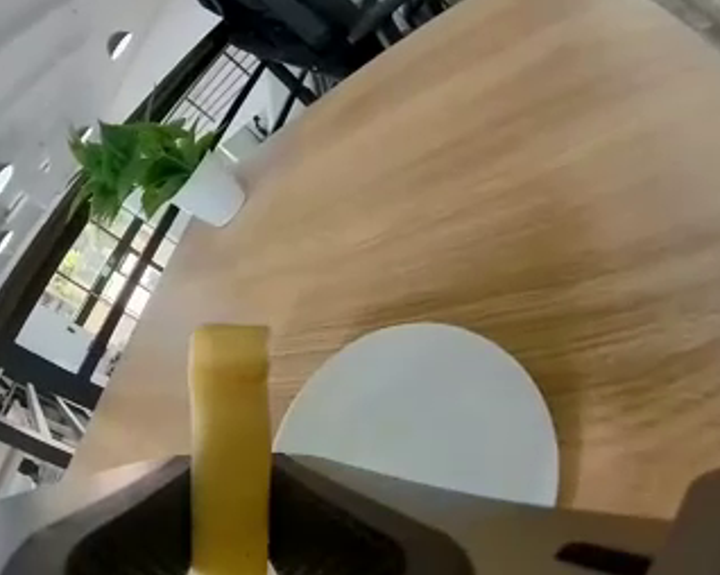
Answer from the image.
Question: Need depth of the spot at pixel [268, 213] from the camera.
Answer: ~449 mm.

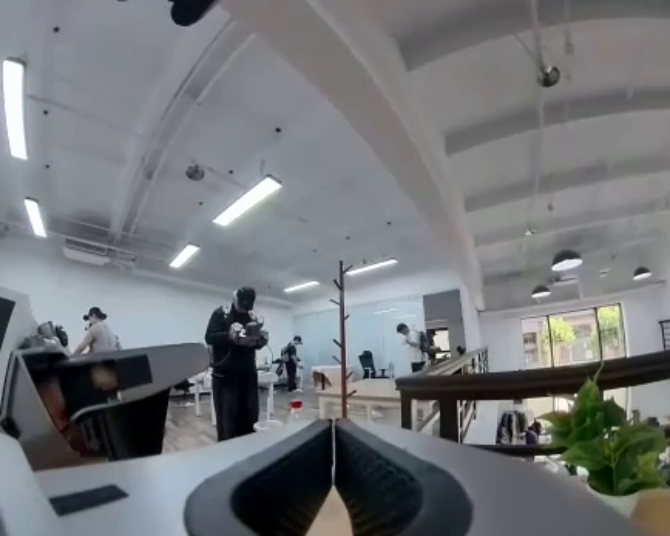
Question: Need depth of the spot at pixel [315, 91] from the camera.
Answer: ~2315 mm.

